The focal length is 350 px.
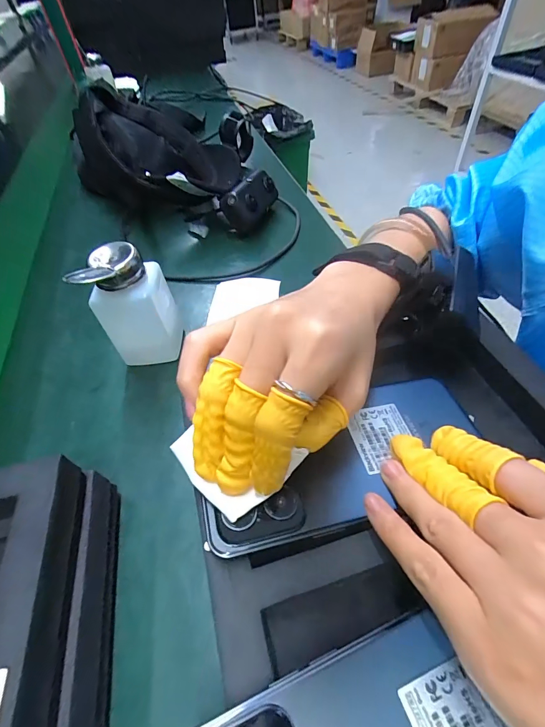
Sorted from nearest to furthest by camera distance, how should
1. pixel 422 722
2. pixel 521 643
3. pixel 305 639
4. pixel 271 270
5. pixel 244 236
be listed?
pixel 521 643, pixel 422 722, pixel 305 639, pixel 271 270, pixel 244 236

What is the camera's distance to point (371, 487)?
18.0 cm

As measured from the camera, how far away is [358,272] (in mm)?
219

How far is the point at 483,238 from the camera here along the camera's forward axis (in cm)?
25.8

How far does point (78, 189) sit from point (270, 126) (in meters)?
0.836

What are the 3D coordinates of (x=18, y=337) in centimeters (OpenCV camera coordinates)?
(-28.4, -2.9, 38.7)

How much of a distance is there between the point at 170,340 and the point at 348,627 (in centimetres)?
24.4

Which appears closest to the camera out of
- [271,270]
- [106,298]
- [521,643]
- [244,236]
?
[521,643]

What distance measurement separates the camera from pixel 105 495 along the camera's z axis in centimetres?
22.8

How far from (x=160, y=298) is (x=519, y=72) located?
2.096m

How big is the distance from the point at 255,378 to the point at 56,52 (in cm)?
128.5

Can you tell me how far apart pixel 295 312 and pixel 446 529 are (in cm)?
10.8

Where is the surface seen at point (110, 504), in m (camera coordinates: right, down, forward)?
(-0.108, 0.094, 0.231)

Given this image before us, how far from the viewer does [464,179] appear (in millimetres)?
262

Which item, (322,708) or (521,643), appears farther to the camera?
(322,708)

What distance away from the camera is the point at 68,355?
338 mm

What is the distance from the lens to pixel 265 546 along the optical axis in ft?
0.521

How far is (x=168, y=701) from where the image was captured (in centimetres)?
17.8

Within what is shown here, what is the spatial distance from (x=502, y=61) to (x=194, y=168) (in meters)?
1.954

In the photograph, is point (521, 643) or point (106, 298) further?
point (106, 298)

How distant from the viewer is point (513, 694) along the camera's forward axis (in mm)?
98

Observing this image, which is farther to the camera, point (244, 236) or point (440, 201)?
point (244, 236)

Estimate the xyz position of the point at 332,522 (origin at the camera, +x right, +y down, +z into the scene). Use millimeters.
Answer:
(29, 77, 167)
